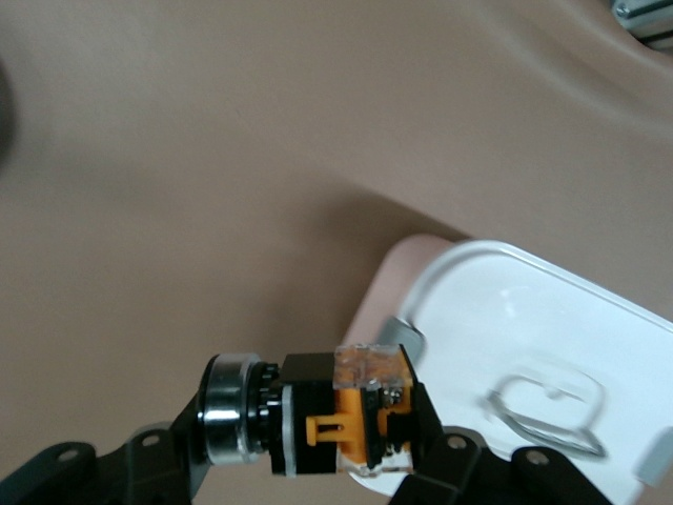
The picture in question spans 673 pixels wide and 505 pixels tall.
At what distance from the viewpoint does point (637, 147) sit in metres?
0.469

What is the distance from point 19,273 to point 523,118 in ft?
1.749

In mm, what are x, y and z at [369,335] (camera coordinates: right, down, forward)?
(28, 73, 379)

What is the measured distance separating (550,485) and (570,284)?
0.873 feet

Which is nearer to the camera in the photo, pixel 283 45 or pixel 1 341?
pixel 283 45

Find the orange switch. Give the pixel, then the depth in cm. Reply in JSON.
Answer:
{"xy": [358, 421], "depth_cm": 12.2}

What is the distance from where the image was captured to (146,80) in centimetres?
36.2

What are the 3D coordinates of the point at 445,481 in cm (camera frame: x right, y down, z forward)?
(2.4, 5.0, 9.0)

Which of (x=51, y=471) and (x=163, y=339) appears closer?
(x=51, y=471)

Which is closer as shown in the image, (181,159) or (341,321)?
(181,159)

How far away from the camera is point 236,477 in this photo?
19.58 inches

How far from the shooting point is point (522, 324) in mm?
323

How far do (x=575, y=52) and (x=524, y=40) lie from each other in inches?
2.37

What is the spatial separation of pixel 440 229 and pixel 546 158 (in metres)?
0.144

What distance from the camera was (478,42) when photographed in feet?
1.332

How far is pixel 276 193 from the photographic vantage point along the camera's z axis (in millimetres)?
411

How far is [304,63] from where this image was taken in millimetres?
382

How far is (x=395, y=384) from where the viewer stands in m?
0.123
